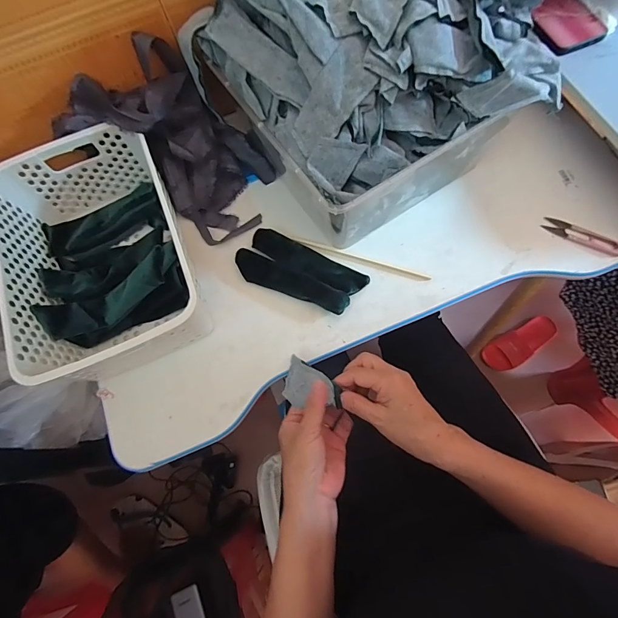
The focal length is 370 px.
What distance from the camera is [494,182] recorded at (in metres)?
0.539

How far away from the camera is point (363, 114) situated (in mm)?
413

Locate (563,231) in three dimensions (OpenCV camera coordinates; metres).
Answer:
(0.345, -0.105, 0.505)

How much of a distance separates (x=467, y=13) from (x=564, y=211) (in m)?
0.293

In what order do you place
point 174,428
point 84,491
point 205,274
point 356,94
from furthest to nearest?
point 84,491, point 205,274, point 174,428, point 356,94

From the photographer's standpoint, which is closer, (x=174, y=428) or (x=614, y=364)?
(x=174, y=428)

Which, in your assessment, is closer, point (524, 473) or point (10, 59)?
point (524, 473)

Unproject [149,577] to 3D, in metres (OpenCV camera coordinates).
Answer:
(-0.302, 0.510, 0.708)

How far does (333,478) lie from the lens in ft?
1.280

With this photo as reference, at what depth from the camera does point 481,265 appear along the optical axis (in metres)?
0.503

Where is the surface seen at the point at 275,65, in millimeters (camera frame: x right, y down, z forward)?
(-38, -275, 422)

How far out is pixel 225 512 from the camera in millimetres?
1027

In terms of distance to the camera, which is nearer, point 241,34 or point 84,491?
point 241,34

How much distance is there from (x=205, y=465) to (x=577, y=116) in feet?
3.644

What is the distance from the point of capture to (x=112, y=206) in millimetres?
566

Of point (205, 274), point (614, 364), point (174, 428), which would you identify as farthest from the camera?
point (614, 364)

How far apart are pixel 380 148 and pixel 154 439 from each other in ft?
1.456

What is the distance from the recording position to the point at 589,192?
0.523 m

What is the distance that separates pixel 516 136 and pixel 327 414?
1.567ft

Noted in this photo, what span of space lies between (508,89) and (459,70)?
54 millimetres

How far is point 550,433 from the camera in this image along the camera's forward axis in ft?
3.480

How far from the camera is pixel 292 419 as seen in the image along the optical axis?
1.359 feet

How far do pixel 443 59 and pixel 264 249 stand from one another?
299 millimetres
